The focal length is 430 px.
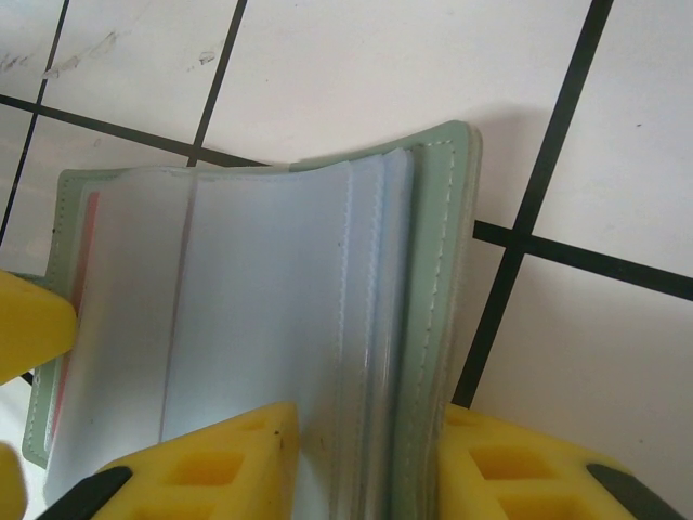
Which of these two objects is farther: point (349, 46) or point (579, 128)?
point (349, 46)

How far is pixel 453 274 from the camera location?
8.7 centimetres

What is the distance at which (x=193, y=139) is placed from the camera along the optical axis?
13.4 cm

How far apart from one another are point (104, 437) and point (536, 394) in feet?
0.403

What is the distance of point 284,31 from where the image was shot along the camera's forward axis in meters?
0.122

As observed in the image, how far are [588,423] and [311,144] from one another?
89 millimetres

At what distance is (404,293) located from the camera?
0.090 m

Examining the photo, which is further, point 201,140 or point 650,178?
point 201,140

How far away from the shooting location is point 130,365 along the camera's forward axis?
0.126m

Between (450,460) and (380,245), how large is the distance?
0.143 ft

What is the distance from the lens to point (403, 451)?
0.086 m

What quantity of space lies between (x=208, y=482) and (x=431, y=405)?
0.042 metres

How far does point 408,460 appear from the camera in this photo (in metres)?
0.084

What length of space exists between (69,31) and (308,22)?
11.9 cm

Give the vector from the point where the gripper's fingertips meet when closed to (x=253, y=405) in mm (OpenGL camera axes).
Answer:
(-25, 0, -11)

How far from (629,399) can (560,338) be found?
0.050 feet

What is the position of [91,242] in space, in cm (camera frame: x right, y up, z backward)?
(-8.4, 0.7, -14.0)

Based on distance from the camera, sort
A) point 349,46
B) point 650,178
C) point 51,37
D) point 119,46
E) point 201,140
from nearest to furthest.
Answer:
point 650,178
point 349,46
point 201,140
point 119,46
point 51,37

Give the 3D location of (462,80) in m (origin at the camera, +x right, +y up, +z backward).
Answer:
(0.027, 0.042, -0.097)

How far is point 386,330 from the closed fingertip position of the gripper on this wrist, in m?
0.022

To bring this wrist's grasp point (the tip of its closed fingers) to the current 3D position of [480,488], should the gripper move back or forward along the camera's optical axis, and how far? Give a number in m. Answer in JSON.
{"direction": "back", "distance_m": 0.036}

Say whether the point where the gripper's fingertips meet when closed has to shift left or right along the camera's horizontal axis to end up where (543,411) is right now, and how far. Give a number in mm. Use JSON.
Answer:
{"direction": "right", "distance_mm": 37}

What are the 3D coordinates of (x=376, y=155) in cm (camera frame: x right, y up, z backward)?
(0.7, 2.5, -9.6)

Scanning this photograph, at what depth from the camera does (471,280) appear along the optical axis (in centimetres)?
9.1

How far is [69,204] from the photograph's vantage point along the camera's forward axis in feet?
0.496

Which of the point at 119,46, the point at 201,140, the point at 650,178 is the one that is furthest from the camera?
the point at 119,46

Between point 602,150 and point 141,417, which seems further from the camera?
point 141,417
